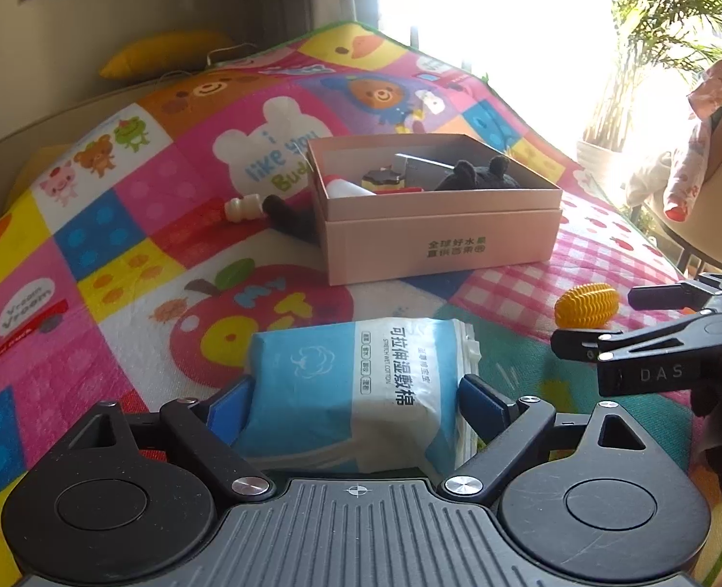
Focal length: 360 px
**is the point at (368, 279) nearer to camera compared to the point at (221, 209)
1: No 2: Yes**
2

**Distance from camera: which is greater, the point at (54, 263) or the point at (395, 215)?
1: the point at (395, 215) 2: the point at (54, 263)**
2

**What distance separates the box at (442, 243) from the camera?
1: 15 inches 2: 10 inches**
2

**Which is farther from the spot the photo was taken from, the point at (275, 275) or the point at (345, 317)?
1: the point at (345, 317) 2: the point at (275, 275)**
2

